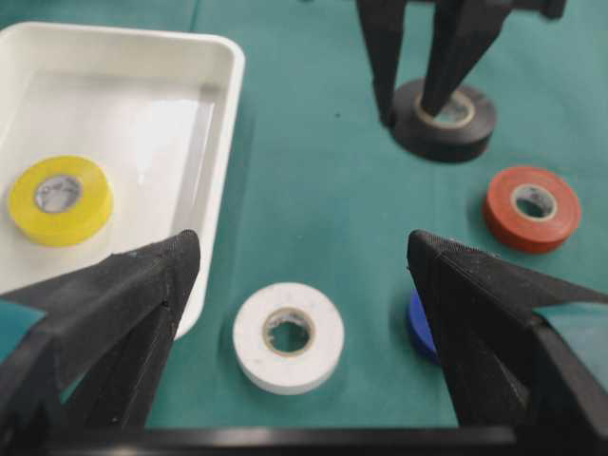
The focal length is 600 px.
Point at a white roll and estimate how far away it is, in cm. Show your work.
Location: (281, 372)
Edges: (233, 338), (343, 338)
Apparent size = 343 - 233 = 110 px
Real size: about 7.5 cm
Distance from the camera = focal length * real size / apparent size = 600 * 7.5 / 110 = 40.9 cm
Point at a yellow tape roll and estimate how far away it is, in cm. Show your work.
Location: (60, 199)
Edges: (20, 228), (103, 173)
Apparent size = sqrt((103 - 20)^2 + (228 - 173)^2) = 100 px
Real size: about 7.4 cm
Distance from the camera = focal length * real size / apparent size = 600 * 7.4 / 100 = 44.4 cm
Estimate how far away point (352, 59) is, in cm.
58.8
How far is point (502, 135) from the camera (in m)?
0.54
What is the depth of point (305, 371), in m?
0.40
